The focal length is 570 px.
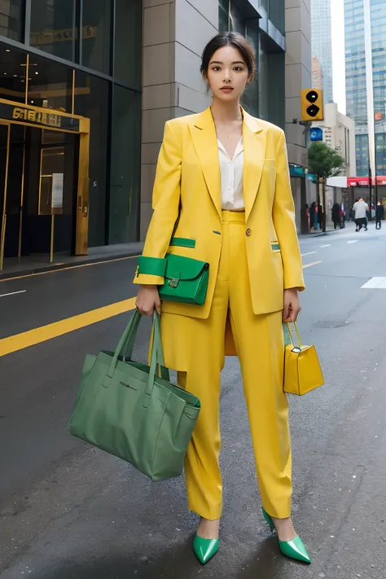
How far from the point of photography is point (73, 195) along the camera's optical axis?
49.2 ft

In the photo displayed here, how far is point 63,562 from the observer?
2115mm

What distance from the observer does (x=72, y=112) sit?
53.2 ft

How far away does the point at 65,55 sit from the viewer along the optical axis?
53.2 ft

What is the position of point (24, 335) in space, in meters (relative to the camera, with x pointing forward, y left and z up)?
(5.94, 1.76, -0.49)

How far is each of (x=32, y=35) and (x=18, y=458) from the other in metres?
14.3

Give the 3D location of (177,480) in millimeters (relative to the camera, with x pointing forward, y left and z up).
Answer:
(2861, 76, -962)

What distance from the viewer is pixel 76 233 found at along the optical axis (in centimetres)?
1478

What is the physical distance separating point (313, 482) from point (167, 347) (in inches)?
45.5

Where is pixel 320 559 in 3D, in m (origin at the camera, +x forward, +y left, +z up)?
(2.12, -0.48, -1.01)

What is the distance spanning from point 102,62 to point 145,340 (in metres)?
14.7

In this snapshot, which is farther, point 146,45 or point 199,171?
point 146,45

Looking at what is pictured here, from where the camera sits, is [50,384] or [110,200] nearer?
[50,384]

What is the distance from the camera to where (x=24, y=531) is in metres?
2.34

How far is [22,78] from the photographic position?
14.4 meters

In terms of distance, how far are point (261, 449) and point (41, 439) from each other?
1680mm

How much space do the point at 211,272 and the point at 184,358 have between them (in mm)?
346

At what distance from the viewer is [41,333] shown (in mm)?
6031

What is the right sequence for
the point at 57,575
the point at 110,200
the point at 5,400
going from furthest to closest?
the point at 110,200 > the point at 5,400 > the point at 57,575

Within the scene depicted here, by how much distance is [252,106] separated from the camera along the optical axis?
94.3 ft

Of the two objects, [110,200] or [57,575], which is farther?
[110,200]

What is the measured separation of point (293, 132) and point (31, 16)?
795 inches

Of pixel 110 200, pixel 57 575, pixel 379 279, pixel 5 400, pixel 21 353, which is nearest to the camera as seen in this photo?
pixel 57 575
